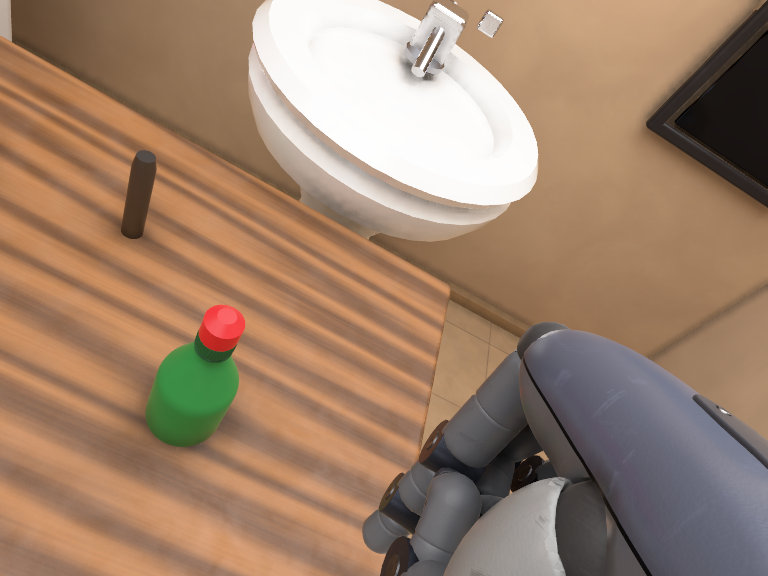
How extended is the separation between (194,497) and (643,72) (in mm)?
1563

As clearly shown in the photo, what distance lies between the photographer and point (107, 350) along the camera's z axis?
1.830ft

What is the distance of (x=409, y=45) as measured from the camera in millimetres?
1058

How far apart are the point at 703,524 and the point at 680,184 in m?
1.872

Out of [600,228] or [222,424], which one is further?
[600,228]

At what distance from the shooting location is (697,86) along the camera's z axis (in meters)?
1.432

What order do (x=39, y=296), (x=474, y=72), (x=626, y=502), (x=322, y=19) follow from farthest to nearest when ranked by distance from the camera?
1. (x=474, y=72)
2. (x=322, y=19)
3. (x=39, y=296)
4. (x=626, y=502)

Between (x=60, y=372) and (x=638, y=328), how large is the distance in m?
2.075

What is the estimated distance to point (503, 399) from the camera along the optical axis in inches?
5.58

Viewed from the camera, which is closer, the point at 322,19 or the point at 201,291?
the point at 201,291

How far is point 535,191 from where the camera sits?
1.799m

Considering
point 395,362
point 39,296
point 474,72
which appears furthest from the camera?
point 474,72

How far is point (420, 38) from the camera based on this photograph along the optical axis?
1.044 m

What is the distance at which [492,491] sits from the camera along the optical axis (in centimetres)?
15.9

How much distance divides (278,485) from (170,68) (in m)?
1.682

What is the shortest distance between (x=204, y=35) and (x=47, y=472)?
158.7cm

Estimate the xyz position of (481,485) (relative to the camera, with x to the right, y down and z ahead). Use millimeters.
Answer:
(30, 60, 160)

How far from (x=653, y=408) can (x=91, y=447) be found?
533mm

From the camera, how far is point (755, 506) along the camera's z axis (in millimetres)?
72

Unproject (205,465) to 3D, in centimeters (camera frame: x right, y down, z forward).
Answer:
(-18.2, 18.1, 53.3)

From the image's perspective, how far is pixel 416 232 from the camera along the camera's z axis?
0.904m

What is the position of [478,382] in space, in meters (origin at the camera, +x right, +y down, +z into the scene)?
(0.353, 0.353, 1.955)

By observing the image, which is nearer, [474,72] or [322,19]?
[322,19]
